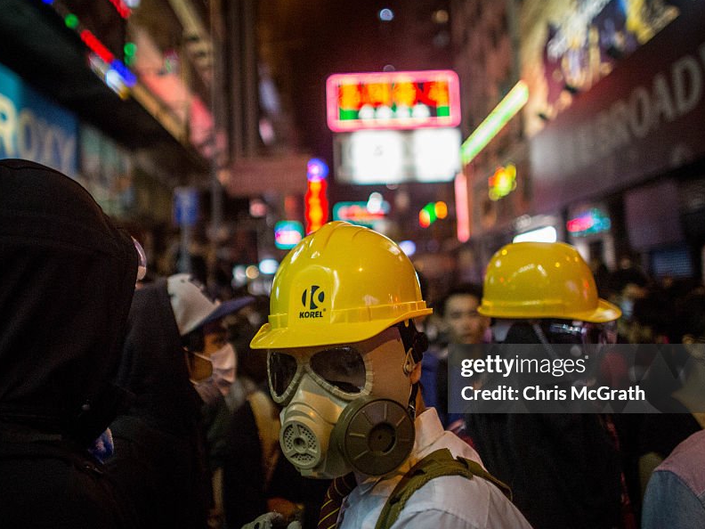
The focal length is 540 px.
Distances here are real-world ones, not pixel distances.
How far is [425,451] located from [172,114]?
14.8m

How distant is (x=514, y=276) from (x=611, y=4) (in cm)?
997

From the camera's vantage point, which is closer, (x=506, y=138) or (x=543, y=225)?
(x=543, y=225)

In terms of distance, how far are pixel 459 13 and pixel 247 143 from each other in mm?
15146

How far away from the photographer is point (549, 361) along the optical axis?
2.88m

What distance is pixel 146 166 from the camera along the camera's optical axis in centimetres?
1413

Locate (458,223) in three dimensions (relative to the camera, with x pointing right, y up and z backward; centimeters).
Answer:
(554, 209, -2817)

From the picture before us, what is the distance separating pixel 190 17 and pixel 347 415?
1738cm

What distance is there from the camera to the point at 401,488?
1.47 meters

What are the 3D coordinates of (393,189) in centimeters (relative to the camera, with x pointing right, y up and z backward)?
(445, 803, -5820)

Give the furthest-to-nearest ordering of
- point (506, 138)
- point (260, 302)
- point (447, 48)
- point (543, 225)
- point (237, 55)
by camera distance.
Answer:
1. point (447, 48)
2. point (237, 55)
3. point (506, 138)
4. point (543, 225)
5. point (260, 302)

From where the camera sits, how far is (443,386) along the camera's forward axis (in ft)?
11.4

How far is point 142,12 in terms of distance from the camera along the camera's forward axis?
1230cm

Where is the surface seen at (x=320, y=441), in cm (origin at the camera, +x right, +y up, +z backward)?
(-9, -51, -155)

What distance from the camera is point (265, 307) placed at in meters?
5.22

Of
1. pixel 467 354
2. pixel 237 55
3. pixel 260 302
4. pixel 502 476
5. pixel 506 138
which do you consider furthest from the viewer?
pixel 237 55

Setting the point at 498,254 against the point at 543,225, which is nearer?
the point at 498,254

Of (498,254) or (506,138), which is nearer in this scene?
(498,254)

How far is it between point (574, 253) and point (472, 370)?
105cm

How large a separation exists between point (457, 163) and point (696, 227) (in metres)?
8.89

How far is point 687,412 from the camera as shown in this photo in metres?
2.66

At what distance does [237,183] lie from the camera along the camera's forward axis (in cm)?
1818

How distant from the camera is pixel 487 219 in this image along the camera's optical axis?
22738mm
